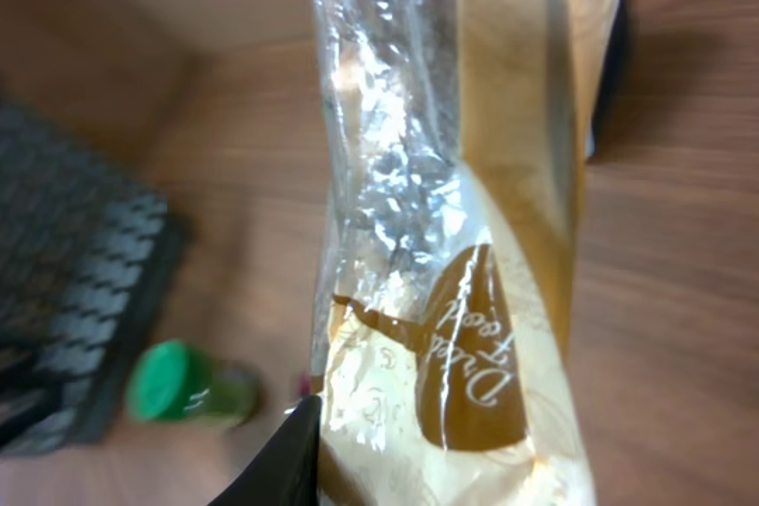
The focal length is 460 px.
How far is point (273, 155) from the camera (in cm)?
58.8
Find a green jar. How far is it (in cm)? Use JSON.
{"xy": [187, 387], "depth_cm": 36.8}
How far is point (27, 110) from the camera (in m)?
0.476
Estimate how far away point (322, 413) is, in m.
0.079
